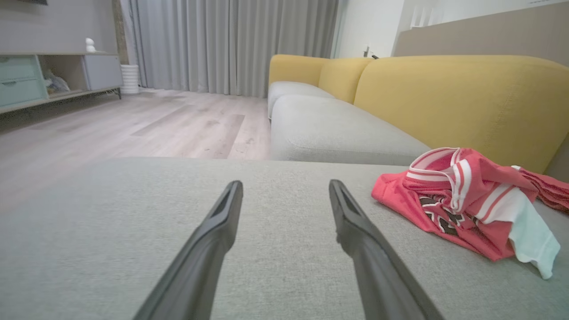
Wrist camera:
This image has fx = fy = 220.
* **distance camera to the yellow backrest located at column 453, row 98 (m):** 0.755
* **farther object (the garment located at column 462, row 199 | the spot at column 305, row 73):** spot at column 305, row 73
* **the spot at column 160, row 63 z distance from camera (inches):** 126.2
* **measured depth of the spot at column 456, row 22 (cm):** 112.4
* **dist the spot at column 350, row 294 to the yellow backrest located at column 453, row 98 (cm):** 86.1
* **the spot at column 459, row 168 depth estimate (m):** 0.229
